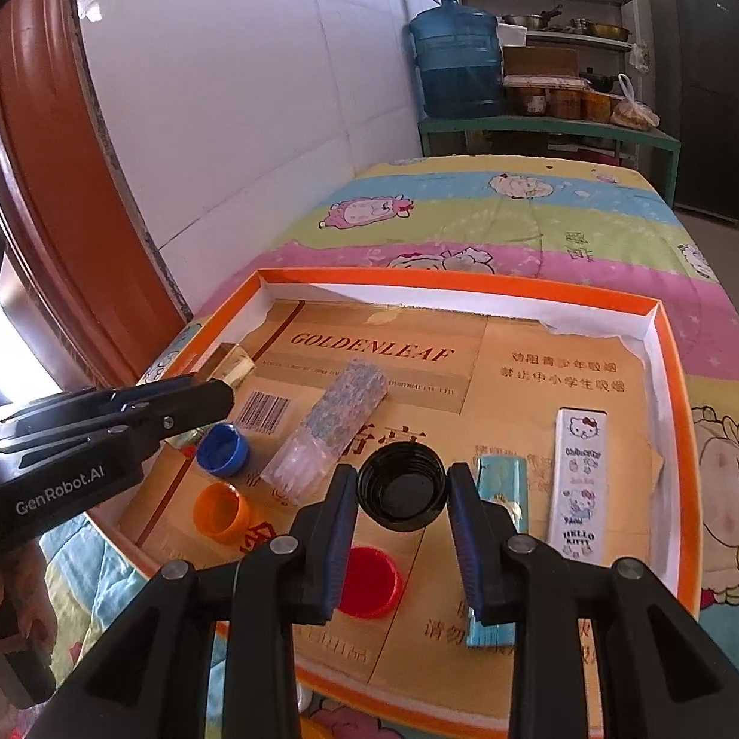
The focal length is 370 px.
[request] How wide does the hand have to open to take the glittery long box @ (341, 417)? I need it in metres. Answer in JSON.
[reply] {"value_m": 0.025}
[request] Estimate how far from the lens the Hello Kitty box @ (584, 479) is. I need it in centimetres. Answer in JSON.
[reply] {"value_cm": 14.1}
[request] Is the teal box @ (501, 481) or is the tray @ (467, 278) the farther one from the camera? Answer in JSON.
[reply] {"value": "tray"}
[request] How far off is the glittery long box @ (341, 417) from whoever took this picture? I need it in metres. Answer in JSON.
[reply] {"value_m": 0.174}
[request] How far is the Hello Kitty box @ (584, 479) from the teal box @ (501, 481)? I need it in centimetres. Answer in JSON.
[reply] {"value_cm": 3.7}
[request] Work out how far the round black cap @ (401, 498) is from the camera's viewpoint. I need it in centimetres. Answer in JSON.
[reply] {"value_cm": 11.7}
